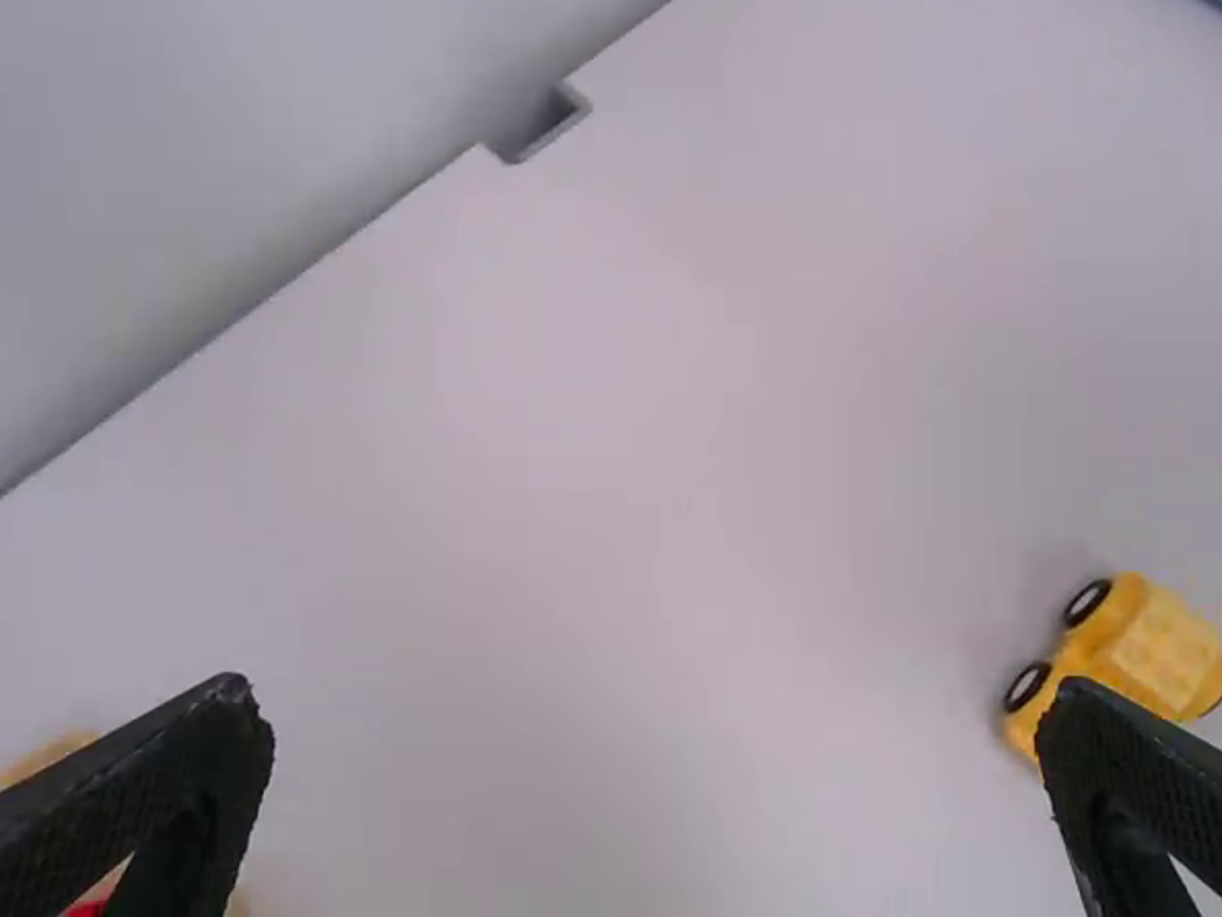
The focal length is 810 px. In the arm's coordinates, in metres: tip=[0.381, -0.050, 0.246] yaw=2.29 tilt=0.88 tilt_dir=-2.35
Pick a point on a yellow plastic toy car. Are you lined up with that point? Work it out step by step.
Yellow plastic toy car: at (1132, 637)
Going straight down, the gripper lands at: (705, 773)
Gap right in the image ≈ 0.178 m
Gap up in the image ≈ 0.048 m
Image right, in the arm's axes = (cos(yaw), sin(yaw)) = (cos(2.29), sin(2.29)) = (-0.659, 0.752)
Image up, in the arm's axes = (-sin(yaw), cos(yaw)) = (-0.752, -0.659)
Move = gap right × image right + gap up × image up = 0.178 × (-0.659, 0.752) + 0.048 × (-0.752, -0.659) = (-0.153, 0.102) m
Goal = tip + move = (0.381, -0.050) + (-0.153, 0.102) = (0.228, 0.052) m
Length of the move = √((-0.153)² + 0.102²) = 0.184 m
Lined up (within 0.02 m)? 0.184 ≥ 0.02, so no
